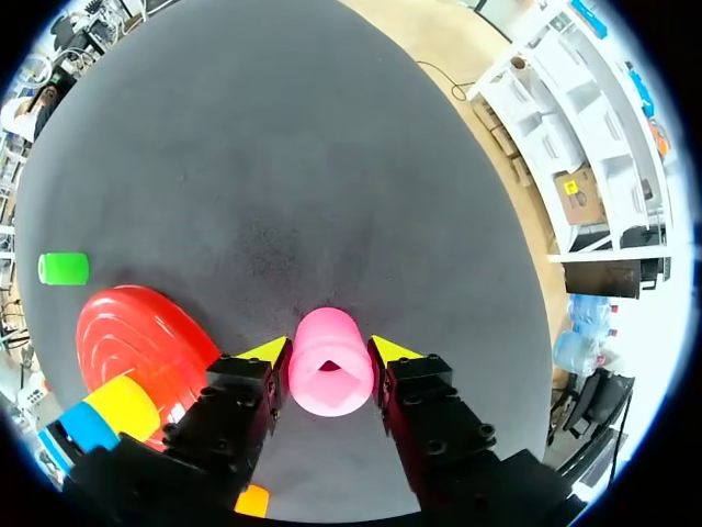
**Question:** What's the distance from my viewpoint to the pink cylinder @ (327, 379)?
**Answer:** 0.081 metres

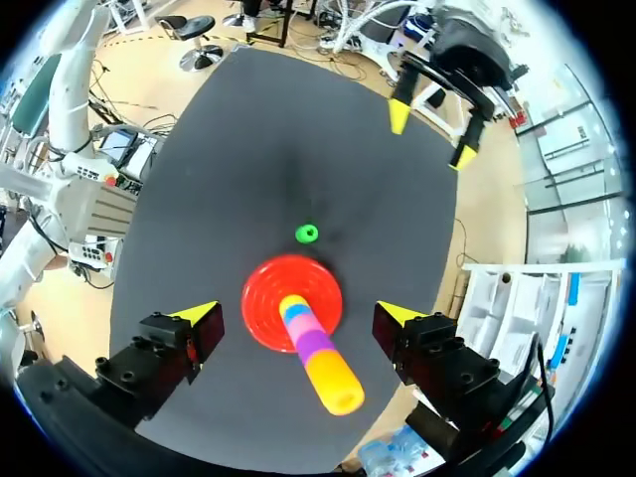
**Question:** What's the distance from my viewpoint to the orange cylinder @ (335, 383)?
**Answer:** 0.114 metres

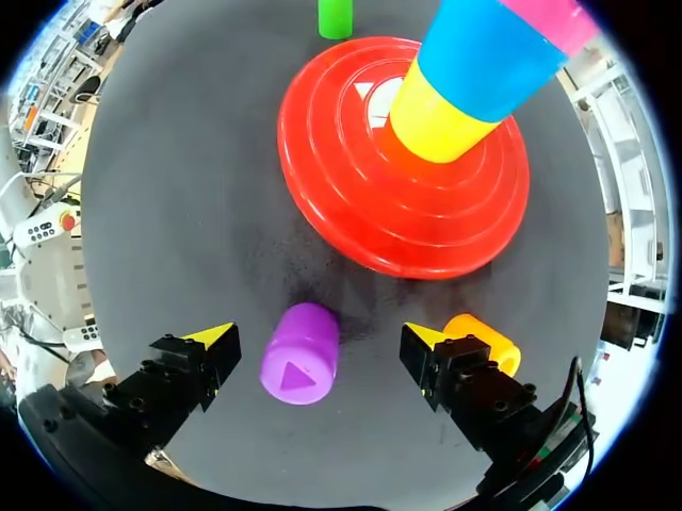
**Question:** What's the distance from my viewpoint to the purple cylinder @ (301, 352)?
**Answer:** 0.075 metres

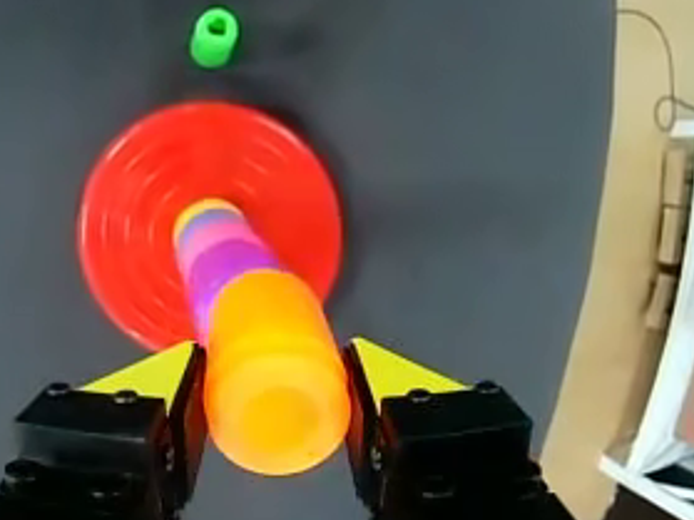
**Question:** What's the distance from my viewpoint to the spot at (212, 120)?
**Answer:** 0.308 metres

